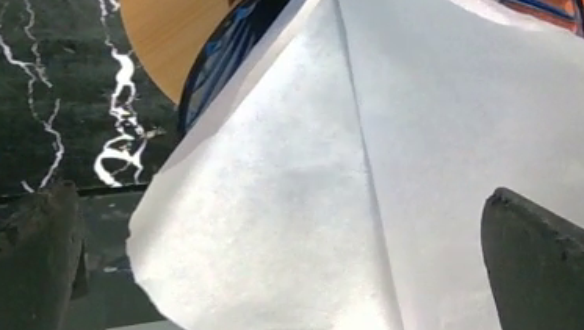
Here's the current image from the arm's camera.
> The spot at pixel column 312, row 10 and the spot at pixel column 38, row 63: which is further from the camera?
Probably the spot at pixel column 38, row 63.
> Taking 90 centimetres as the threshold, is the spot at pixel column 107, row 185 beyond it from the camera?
no
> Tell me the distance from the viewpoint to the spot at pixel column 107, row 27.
It's 33.5 centimetres away.
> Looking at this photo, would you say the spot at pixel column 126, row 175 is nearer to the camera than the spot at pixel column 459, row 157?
no
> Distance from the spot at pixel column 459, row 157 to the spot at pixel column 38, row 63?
About 25.6 centimetres apart.
